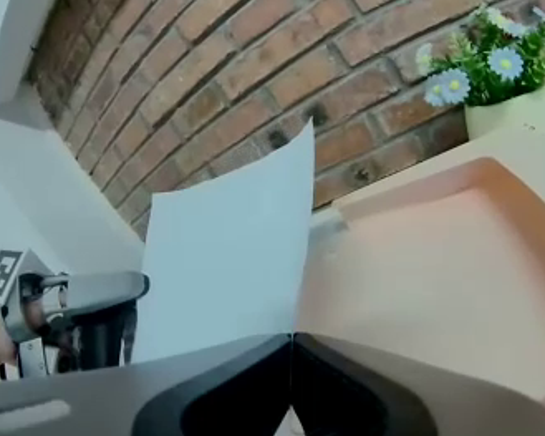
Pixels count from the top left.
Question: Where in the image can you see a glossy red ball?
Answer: I don't see a glossy red ball.

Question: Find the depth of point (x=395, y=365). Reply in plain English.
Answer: The depth is 7.2 cm.

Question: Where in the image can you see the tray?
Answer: (x=489, y=274)

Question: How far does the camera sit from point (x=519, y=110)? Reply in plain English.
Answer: About 18.5 cm.

